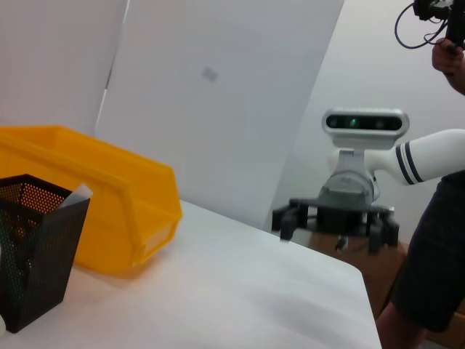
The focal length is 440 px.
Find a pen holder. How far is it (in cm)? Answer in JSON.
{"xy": [33, 254], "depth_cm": 35.5}
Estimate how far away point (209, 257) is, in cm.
65.2
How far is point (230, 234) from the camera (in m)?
0.778
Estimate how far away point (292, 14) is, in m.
0.830
